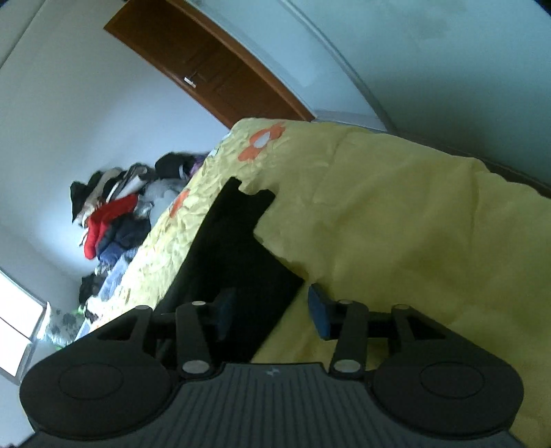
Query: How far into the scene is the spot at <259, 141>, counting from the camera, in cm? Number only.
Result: 38.5
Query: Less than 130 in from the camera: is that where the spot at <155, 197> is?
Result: yes
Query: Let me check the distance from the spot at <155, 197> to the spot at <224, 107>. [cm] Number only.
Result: 103.8
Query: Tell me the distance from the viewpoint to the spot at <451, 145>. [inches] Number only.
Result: 20.1
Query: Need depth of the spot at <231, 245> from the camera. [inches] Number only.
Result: 9.4
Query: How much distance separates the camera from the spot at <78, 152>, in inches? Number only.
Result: 77.9
